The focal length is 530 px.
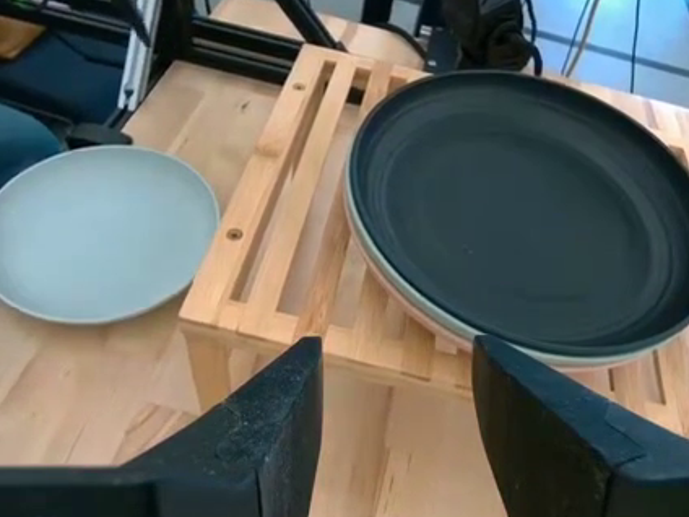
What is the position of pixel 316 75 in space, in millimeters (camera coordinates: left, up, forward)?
(21, 133, 385)

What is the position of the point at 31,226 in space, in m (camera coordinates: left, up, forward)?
(0.272, 0.028, 0.460)

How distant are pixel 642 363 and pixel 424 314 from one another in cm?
13.1

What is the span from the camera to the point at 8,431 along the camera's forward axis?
365 mm

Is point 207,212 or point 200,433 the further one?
point 207,212

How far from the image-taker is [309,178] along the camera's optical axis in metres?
0.32

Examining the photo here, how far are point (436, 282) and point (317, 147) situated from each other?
13.6 cm

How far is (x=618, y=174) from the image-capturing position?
1.019 ft

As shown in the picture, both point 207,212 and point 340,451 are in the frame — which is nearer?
point 340,451

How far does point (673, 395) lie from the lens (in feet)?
0.86

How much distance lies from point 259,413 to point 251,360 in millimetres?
353

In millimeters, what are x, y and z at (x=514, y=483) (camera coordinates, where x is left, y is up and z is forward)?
(-28, -37, 85)

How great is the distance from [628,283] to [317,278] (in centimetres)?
15.8

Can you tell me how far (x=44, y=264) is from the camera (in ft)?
1.45

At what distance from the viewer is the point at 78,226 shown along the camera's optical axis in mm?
474

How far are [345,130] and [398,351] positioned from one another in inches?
6.59

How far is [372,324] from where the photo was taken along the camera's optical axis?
0.27 m

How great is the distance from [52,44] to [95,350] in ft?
2.95

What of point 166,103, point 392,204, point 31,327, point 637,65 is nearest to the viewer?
point 392,204

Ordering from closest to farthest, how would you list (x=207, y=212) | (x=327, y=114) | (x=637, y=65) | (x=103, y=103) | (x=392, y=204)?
(x=392, y=204) → (x=327, y=114) → (x=207, y=212) → (x=103, y=103) → (x=637, y=65)

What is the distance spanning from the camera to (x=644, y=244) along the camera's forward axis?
0.28 m

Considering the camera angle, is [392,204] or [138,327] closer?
[392,204]

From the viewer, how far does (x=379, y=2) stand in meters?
1.40
